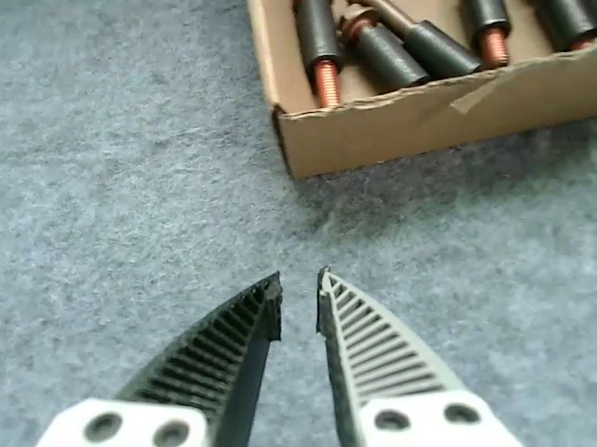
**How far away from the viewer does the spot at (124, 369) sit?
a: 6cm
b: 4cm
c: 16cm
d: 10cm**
c

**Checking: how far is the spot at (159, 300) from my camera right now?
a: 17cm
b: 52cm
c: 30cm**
a

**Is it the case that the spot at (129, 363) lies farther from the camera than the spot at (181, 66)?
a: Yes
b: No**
b

